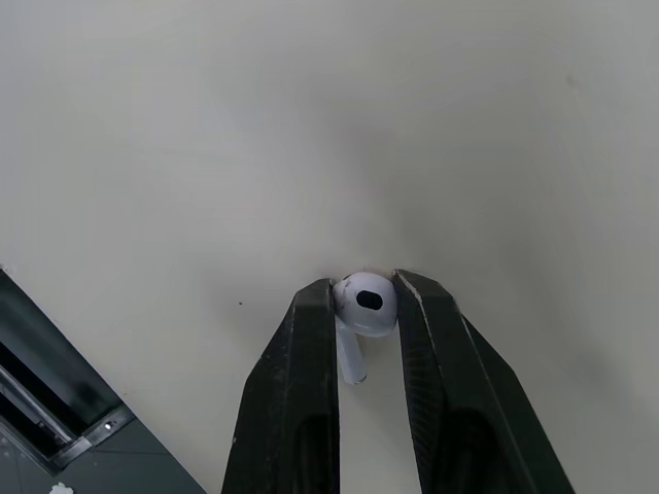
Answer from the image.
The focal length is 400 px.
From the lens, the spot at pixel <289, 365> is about 7 centimeters away.
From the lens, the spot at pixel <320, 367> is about 7 centimeters away.
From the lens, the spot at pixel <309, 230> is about 10 centimeters away.
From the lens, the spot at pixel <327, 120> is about 9 centimeters away.
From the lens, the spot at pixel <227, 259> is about 10 centimeters away.
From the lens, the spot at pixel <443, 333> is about 7 centimeters away.
